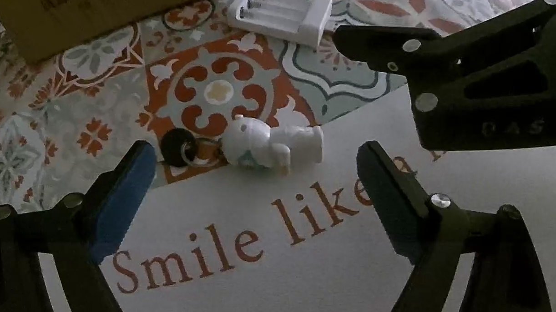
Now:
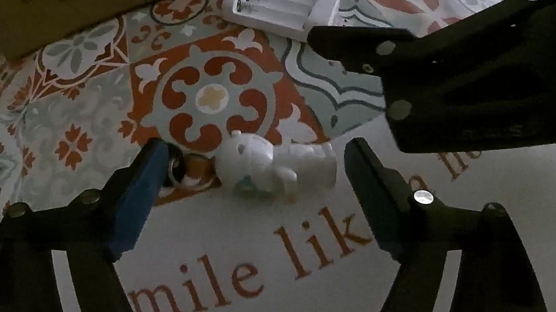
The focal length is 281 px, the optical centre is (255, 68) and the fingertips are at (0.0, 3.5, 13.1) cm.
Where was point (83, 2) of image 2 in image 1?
[101, 11]
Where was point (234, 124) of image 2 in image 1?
[238, 112]
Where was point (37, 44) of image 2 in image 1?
[56, 50]
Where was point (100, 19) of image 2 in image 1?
[116, 26]
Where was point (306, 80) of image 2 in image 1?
[301, 75]
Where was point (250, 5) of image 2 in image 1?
[251, 12]
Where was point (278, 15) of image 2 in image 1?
[276, 21]
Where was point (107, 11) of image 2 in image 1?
[122, 19]
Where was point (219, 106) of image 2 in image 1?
[225, 99]
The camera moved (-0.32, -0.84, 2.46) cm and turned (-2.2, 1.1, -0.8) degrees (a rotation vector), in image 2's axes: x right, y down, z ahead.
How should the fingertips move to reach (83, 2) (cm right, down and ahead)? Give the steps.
Same point in image 1: (101, 11)
Lens distortion: too large to triangulate
Depth by eye: about 18.6 cm
Right of the camera: about -13.5 cm
Down from the camera: about -5.1 cm
From the fingertips = (right, down, depth) - fingertips = (-13.5, -5.1, 18.6) - (0.0, 3.5, 13.1) = (-13.5, -8.6, 5.5) cm
Is that point where the fingertips would close? no
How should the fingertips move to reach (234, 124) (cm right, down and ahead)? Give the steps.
Same point in image 1: (238, 112)
Lens distortion: small
With the camera's turn undone = (238, 112) rotated by (2.2, -1.1, 0.8) degrees = (232, 101)
Parallax in y = 101 - 124 = -23 px
Pixels from centre = 101 - 68 = 33 px
Depth = (focal length * move down - pixels from centre * move ahead) / parallax = (281 * (-0.84) - 33 * 2.46) / (-23) = (-236.04 - 81.18) / (-23) = -317.22 / (-23) = 13.8 cm
Right of the camera = (x - centre x) * depth / focal length = (234 - 255) * 13.8 / 281 = -1.0 cm
Down from the camera = (y - centre y) * depth / focal length = (124 - 68) * 13.8 / 281 = 2.8 cm
From the fingertips = (right, down, depth) - fingertips = (-1.0, 2.8, 13.8) - (0.0, 3.5, 13.1) = (-1.0, -0.7, 0.7) cm
Is that point where the fingertips would close? maybe
